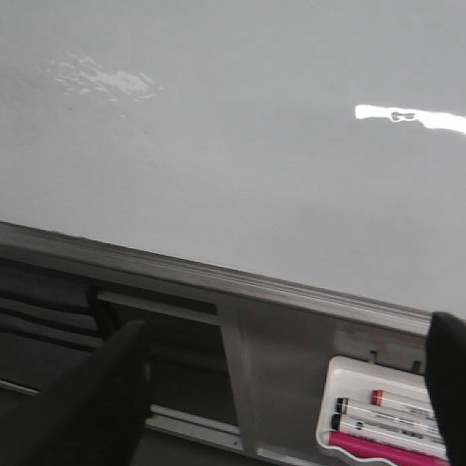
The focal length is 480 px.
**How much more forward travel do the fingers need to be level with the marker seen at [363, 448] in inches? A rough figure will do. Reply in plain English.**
9 in.

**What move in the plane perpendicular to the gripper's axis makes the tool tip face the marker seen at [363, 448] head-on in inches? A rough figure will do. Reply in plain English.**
3 in to the right and 10 in down, roughly.

